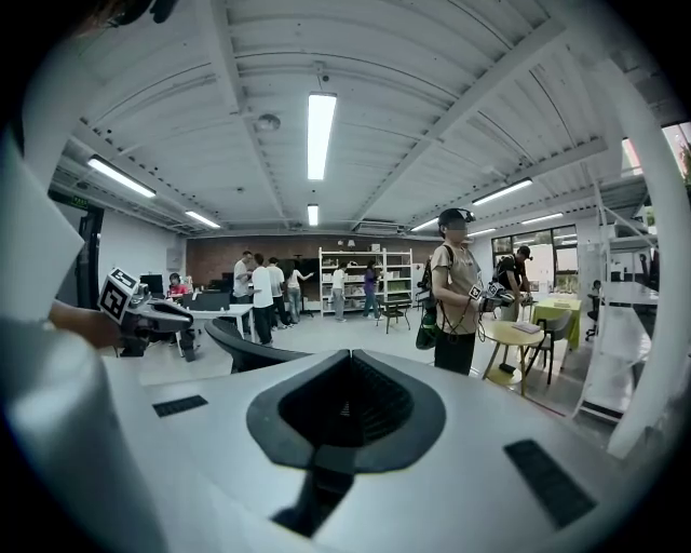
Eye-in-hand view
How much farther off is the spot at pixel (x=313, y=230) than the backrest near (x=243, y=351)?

roughly 481 cm

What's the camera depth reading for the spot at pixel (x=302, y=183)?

roughly 286 cm

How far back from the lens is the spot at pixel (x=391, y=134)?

roughly 167 cm

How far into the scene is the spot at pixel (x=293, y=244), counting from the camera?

roughly 495 cm

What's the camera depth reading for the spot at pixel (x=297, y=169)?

roughly 239 cm

